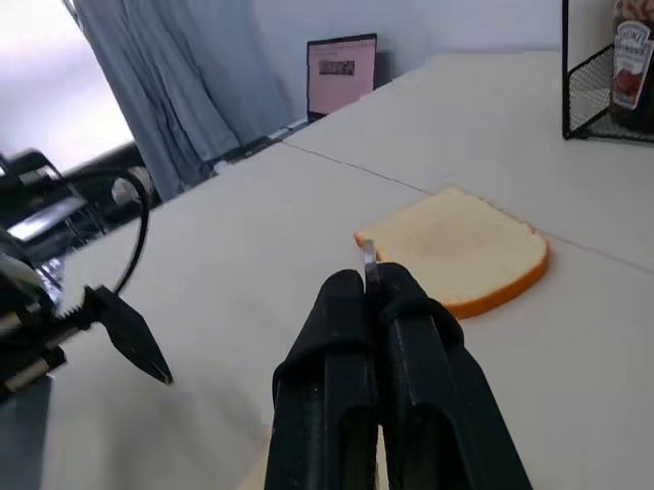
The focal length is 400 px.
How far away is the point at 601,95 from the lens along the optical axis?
0.403 m

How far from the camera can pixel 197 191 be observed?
642 millimetres

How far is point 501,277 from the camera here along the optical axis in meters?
0.266

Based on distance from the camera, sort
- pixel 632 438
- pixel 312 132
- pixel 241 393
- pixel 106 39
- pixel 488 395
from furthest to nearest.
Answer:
pixel 106 39 → pixel 312 132 → pixel 241 393 → pixel 632 438 → pixel 488 395

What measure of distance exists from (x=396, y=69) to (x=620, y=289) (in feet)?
2.694

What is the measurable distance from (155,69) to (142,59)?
4.7 centimetres

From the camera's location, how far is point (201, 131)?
4.368ft

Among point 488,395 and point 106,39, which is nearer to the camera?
point 488,395

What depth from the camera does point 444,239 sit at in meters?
0.317

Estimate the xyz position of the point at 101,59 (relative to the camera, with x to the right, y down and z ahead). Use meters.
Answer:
(-0.656, -0.552, 1.192)

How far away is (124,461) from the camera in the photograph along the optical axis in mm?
261

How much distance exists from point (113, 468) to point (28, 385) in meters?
0.091

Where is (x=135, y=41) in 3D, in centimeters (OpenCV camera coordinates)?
(-56.3, -61.5, 120.8)

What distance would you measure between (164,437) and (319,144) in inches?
18.44

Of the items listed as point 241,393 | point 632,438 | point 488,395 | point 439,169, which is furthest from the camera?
point 439,169

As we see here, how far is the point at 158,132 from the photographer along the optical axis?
130.4cm

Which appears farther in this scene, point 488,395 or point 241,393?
point 241,393

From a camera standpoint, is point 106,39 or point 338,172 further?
point 106,39

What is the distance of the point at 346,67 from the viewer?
1.010 metres

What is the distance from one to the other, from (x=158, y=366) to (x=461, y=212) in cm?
25.7

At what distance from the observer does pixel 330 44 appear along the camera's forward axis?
1.041 m

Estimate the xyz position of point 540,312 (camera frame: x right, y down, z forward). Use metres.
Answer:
(0.135, 0.042, 0.249)

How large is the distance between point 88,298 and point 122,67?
1.217 m
